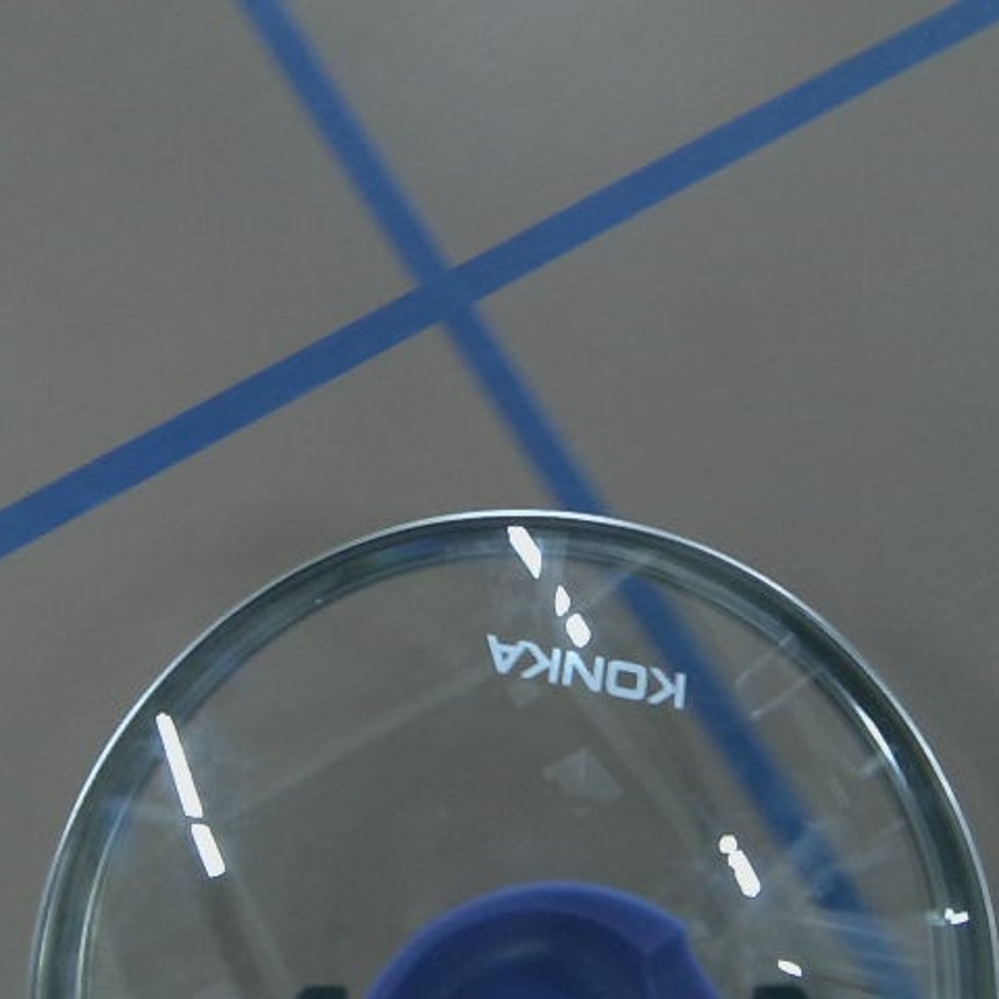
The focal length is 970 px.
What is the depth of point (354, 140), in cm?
24.6
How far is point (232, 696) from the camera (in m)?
0.205
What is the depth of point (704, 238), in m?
0.249
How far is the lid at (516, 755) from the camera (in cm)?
19.9
